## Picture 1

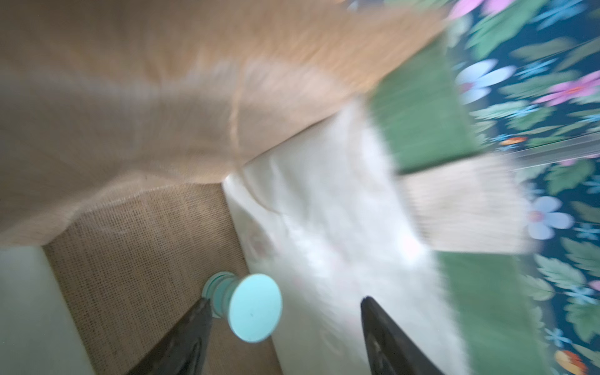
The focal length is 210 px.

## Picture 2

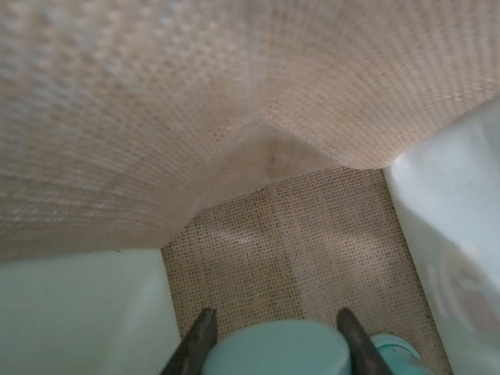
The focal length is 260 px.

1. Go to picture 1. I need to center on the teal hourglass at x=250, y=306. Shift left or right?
Horizontally, the teal hourglass at x=250, y=306 is offset from the gripper to the left.
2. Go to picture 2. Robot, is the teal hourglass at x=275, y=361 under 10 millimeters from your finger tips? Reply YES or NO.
NO
